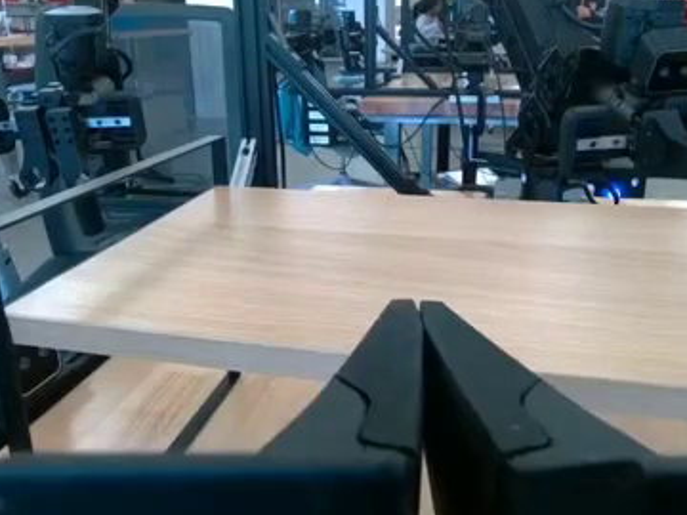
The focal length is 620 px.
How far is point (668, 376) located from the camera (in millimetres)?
186

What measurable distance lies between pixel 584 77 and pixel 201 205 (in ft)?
1.431

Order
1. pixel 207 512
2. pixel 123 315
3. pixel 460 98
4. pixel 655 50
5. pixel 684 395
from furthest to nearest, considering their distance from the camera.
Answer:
1. pixel 460 98
2. pixel 655 50
3. pixel 123 315
4. pixel 684 395
5. pixel 207 512

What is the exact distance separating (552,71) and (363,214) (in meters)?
0.411

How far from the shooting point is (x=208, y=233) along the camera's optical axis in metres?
0.323

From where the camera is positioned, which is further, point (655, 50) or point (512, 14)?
point (512, 14)

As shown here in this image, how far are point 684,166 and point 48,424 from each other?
513 mm

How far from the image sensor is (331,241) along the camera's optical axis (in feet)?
1.017

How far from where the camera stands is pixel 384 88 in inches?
82.92

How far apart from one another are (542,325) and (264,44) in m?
0.626

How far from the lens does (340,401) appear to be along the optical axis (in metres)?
0.070

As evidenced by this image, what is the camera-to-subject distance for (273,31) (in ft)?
2.466

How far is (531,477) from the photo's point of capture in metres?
0.055

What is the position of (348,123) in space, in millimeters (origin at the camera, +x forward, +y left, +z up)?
(757, -7, 167)

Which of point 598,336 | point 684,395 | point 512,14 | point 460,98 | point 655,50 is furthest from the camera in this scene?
point 460,98

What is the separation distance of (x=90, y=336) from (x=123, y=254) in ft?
0.250

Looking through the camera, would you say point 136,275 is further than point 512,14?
No

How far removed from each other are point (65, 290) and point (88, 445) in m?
0.185

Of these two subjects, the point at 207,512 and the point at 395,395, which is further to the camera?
the point at 395,395

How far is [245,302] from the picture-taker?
0.801ft

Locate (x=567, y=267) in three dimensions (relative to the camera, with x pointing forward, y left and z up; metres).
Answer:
(0.269, -0.099, -0.004)

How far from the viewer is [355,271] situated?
0.271 m

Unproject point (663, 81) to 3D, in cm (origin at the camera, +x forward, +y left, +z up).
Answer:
(50.9, -27.4, 15.1)
